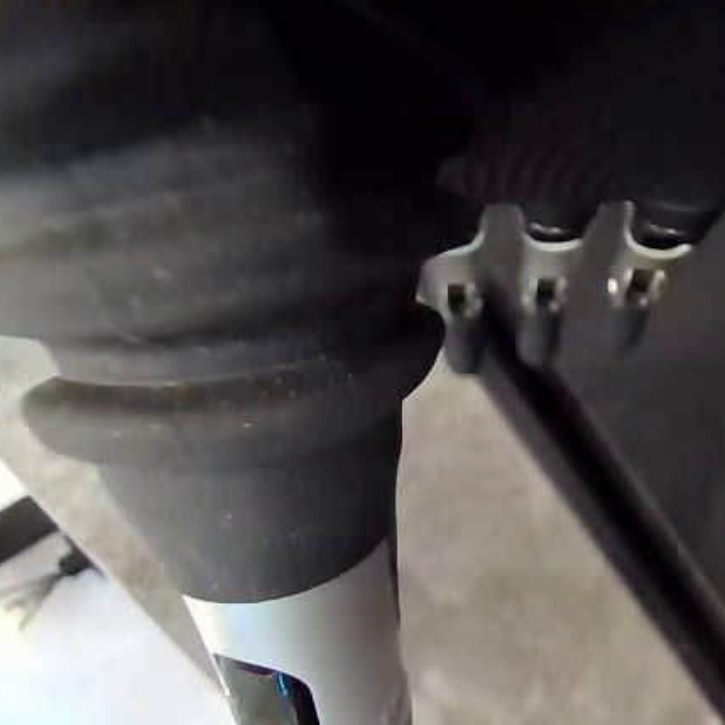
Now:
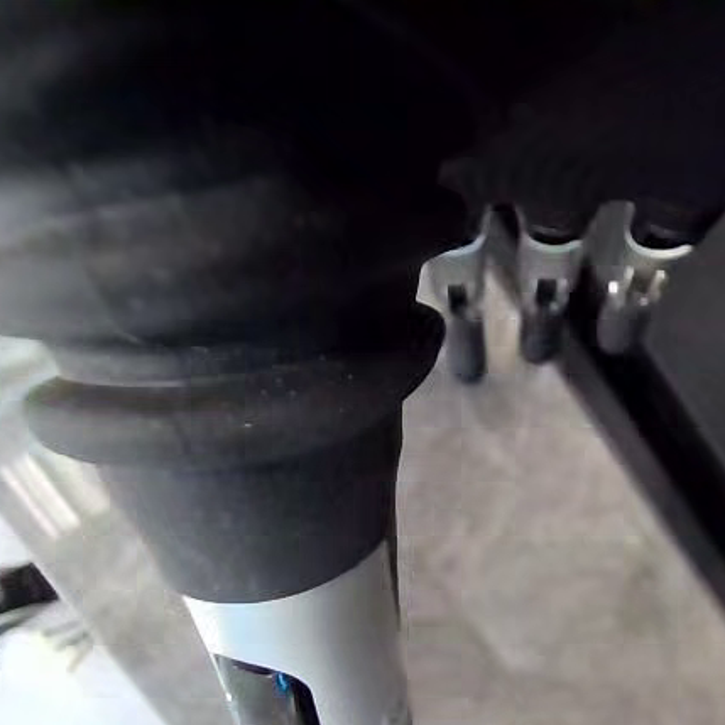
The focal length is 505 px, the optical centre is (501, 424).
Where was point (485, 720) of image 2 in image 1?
hidden
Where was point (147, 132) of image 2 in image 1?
on the gripper
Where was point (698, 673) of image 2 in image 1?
[566, 571]
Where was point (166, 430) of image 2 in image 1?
on the gripper
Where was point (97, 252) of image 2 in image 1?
on the gripper
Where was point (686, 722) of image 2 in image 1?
[555, 607]
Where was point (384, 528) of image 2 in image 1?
on the gripper
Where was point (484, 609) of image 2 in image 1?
hidden
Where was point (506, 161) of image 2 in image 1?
on the gripper
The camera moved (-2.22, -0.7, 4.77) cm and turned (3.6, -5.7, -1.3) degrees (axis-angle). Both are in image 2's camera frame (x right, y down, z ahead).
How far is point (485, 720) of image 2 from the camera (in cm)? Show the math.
Same point in image 1: hidden, so can't triangulate
Depth by eye ≈ 16.4 cm
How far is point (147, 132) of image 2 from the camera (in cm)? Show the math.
Same point in image 1: it moves with the camera, so can't triangulate
Depth by eye ≈ 3.8 cm
